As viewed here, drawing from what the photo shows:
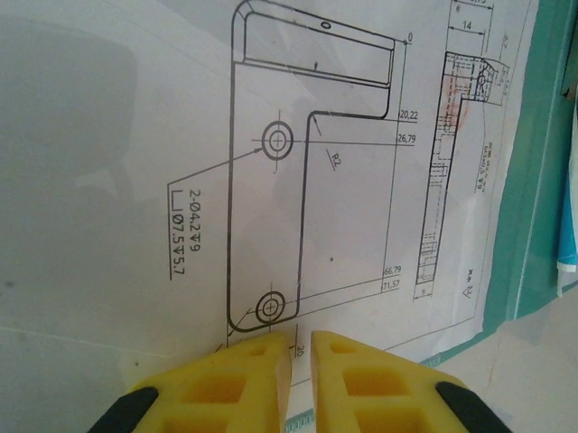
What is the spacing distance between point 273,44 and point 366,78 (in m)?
0.03

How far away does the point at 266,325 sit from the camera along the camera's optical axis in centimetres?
9.4

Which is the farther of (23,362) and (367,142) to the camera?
(367,142)

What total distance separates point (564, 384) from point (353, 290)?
0.25 meters

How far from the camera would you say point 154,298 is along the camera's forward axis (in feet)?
0.25

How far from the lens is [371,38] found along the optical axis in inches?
3.66

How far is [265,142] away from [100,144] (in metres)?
0.03

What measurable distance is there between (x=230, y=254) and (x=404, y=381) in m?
0.04

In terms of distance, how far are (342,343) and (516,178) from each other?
119 mm

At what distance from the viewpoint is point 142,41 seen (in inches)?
2.53

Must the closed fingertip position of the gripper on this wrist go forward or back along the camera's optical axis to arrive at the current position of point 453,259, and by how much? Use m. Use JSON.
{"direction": "forward", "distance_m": 0.044}

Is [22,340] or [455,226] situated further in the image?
[455,226]

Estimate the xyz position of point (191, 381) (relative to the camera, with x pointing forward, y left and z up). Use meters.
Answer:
(0.068, 0.019, -0.032)

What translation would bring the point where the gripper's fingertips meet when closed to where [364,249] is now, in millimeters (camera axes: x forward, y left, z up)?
(15, -21, 25)

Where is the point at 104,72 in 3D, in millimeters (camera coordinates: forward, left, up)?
(62, 33, 25)

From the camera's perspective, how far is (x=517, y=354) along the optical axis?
7.57 inches

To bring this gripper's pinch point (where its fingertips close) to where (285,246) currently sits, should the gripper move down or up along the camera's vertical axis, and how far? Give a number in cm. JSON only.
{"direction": "up", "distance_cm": 2.7}

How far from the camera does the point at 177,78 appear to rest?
6.9 cm

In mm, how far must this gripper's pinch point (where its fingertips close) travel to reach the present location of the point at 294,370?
15

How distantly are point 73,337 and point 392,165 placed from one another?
3.61 inches

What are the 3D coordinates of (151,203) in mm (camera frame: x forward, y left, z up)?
(71, 28, 3)

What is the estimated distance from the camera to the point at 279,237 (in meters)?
0.09

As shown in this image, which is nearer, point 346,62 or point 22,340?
point 22,340

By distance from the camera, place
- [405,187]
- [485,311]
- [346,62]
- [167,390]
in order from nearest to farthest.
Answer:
[167,390] < [346,62] < [405,187] < [485,311]

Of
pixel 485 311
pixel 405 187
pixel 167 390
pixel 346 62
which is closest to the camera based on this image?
pixel 167 390

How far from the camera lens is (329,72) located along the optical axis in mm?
88

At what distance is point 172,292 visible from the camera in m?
0.08
